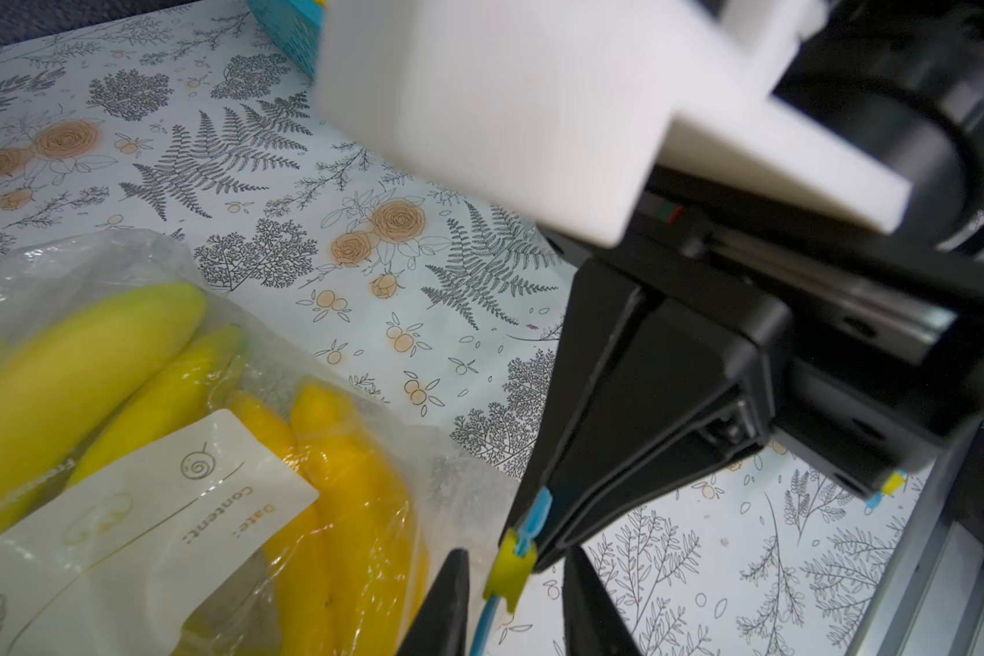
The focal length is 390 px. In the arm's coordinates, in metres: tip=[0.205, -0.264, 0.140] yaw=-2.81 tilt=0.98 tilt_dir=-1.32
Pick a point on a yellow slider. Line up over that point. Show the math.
Yellow slider: at (511, 571)
Where the gripper would land: (510, 565)
Error right in the picture ≈ 0.000 m
Error up in the picture ≈ -0.001 m
Picture right, in the arm's axes = (cos(yaw), sin(yaw)) = (cos(-2.81), sin(-2.81)) = (-0.946, -0.326)
Picture up, in the arm's axes = (-sin(yaw), cos(yaw)) = (0.326, -0.946)
Move = error right · picture right + error up · picture up = 0.000 · (-0.946, -0.326) + (-0.001) · (0.326, -0.946) = (0.000, 0.001) m
Goal = tip + move = (0.205, -0.264) + (0.000, 0.001) = (0.205, -0.263) m
Length of the move = √(0.000² + 0.001²) = 0.001 m
Already lined up (within 0.02 m)? 0.001 < 0.02, so yes
